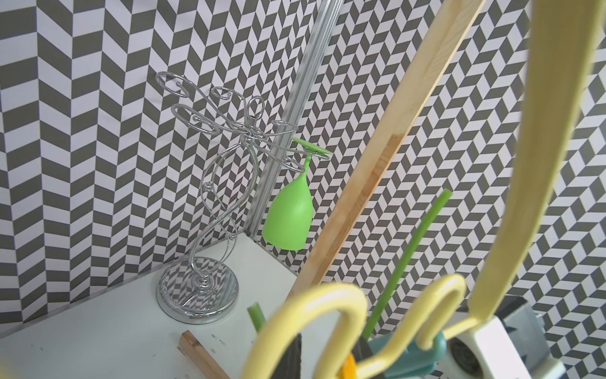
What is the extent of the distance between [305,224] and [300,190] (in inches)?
2.16

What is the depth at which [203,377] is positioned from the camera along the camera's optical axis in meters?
0.360

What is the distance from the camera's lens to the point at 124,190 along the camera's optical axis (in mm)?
367

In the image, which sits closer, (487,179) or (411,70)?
(411,70)

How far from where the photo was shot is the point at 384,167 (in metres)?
0.204

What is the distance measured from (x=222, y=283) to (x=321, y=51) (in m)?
0.509

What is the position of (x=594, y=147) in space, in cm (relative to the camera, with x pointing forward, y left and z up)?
(39.6, -49.4, 6.9)

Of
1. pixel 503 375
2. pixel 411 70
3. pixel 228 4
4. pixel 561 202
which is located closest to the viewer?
pixel 503 375

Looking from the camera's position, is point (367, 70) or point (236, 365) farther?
point (367, 70)

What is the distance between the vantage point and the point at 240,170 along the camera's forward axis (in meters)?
0.574

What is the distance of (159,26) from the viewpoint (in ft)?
1.001

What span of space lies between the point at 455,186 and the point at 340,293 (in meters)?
0.529

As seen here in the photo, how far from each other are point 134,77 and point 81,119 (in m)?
0.073

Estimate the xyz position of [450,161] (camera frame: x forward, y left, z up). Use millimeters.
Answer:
(487, -300, 53)

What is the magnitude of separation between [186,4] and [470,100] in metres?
0.482

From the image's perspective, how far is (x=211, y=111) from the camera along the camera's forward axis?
0.428m

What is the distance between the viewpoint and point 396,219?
0.550 metres

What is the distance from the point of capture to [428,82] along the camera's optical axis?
0.183 m

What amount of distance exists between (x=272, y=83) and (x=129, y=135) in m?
0.282

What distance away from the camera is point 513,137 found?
1.441ft

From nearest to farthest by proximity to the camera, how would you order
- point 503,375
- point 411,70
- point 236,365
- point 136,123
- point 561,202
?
1. point 503,375
2. point 411,70
3. point 136,123
4. point 236,365
5. point 561,202

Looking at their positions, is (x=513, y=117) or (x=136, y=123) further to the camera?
(x=513, y=117)

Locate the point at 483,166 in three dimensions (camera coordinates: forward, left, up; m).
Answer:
(0.464, -0.353, 0.041)
